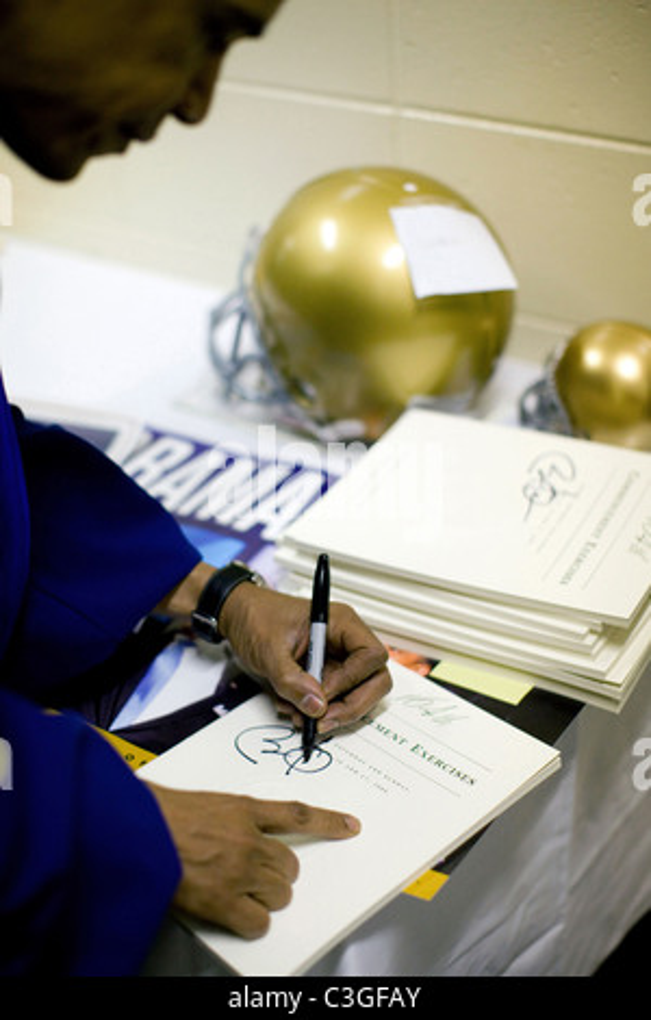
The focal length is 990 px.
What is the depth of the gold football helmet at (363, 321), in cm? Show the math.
Edges: (213, 308), (515, 308)
Actual span: about 27.6 cm
Apparent span = 515 - 213 = 302 px
Distance = focal length * actual span / apparent span = 990 * 27.6 / 302 = 90.5 cm
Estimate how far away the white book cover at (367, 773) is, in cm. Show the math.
Edges: (197, 938), (482, 709)
Actual span: about 21.9 cm
Apparent span = sqrt((482 - 197)^2 + (938 - 709)^2) = 366 px
Distance = focal length * actual span / apparent span = 990 * 21.9 / 366 = 59.2 cm
